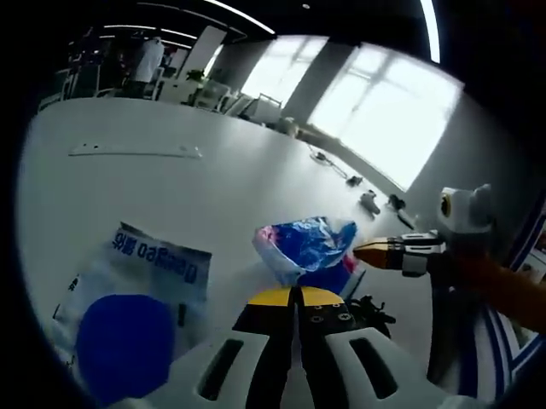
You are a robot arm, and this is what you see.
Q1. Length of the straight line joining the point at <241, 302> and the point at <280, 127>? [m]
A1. 2.11 m

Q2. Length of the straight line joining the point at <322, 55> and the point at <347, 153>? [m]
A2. 1.94 m

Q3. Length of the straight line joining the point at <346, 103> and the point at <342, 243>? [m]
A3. 2.60 m

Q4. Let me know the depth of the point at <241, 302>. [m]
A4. 0.15 m

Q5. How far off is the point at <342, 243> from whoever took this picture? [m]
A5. 0.19 m

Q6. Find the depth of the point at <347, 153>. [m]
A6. 2.18 m

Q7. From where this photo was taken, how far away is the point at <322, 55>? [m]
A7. 2.24 m

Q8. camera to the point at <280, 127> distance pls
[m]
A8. 1.97 m

